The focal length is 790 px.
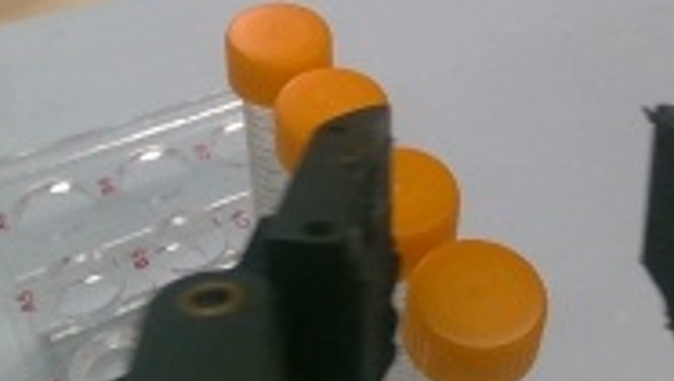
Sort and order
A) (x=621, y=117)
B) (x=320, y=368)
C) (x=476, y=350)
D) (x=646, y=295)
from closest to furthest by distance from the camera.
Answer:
1. (x=320, y=368)
2. (x=476, y=350)
3. (x=646, y=295)
4. (x=621, y=117)

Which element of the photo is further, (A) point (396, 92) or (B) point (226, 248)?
(A) point (396, 92)

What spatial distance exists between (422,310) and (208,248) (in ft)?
0.276

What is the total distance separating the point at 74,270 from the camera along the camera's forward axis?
0.598 feet

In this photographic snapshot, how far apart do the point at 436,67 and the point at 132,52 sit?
13.0cm

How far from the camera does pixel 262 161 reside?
0.169 metres

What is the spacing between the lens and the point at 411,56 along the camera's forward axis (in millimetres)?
344

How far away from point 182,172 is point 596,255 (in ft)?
0.484

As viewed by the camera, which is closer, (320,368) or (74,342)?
(320,368)

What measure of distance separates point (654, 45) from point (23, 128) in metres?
0.271

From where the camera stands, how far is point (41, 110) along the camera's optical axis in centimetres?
32.2

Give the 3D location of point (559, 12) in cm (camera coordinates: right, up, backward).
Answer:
(10.8, 8.6, -36.7)

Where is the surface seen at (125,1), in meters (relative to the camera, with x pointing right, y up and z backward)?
(-0.095, 0.086, -0.371)

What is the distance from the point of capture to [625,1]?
1.225 ft

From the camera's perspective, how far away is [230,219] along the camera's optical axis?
7.53 inches

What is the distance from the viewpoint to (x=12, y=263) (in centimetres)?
18.4

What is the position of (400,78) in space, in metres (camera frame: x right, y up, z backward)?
(0.028, 0.048, -0.334)

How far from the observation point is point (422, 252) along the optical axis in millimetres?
123

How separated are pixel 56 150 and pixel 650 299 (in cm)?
18.7

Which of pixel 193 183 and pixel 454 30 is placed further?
pixel 454 30

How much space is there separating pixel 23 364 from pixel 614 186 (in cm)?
20.8

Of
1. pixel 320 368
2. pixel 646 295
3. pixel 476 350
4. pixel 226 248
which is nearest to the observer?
pixel 320 368

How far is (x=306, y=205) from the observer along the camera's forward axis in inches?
3.29
